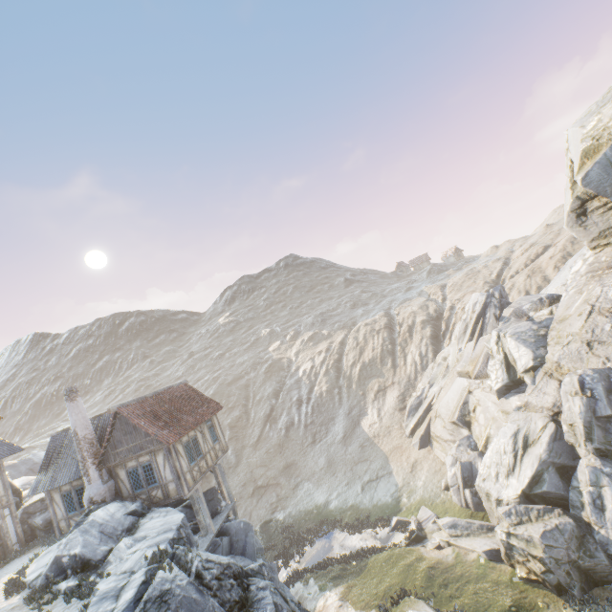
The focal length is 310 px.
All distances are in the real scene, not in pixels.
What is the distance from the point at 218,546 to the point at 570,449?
20.4 metres

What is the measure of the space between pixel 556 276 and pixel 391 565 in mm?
30268

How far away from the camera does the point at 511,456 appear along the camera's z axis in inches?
713

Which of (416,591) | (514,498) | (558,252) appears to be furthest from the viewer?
(558,252)

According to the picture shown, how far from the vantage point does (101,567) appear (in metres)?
12.1

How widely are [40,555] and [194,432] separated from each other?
9198mm

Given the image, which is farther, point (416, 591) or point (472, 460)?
point (472, 460)

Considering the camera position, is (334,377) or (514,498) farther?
(334,377)

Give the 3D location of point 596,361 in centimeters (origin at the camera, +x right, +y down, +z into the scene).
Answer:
(1593, 307, 1680)

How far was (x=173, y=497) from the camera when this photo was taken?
17.0 metres

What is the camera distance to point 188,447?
1881 centimetres

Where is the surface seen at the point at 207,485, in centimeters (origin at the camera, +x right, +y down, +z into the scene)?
(-1192, 2181, 3722)

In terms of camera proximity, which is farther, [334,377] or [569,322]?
[334,377]

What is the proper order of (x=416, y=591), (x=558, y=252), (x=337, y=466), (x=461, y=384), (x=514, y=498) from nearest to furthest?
(x=416, y=591)
(x=514, y=498)
(x=461, y=384)
(x=337, y=466)
(x=558, y=252)

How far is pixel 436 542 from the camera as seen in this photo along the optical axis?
18.9 meters

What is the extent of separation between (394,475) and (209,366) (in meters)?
55.7

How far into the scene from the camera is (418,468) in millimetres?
26859

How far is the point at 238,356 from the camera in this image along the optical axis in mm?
73312

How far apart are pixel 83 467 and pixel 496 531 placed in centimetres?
2228

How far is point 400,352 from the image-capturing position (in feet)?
146

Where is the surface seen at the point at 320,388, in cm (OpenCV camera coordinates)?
(224, 1248, 4616)

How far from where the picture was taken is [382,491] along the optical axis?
26.6 m

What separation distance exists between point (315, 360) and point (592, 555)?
44010 millimetres
